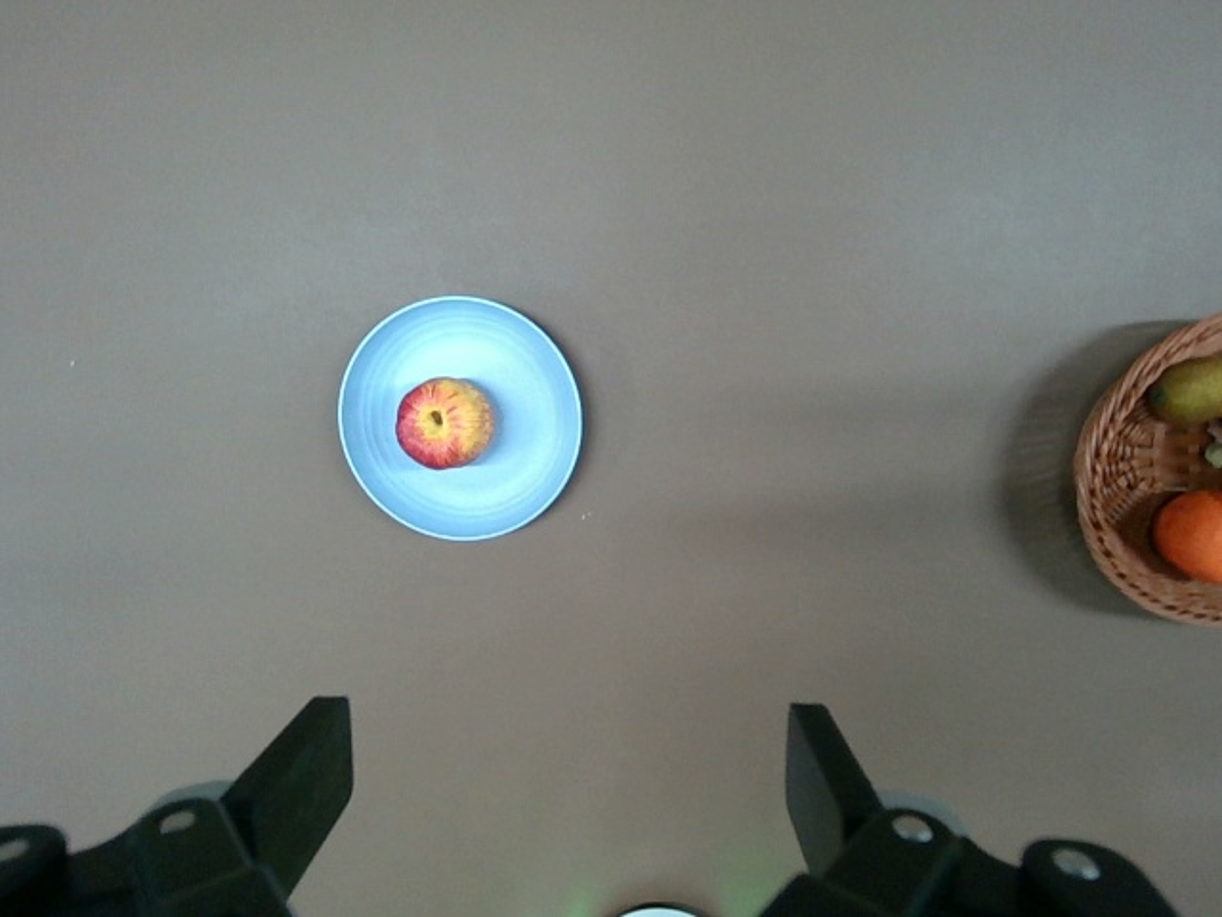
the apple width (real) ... 7.2 centimeters
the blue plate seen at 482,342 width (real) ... 19.9 centimeters
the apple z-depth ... 56.1 centimeters
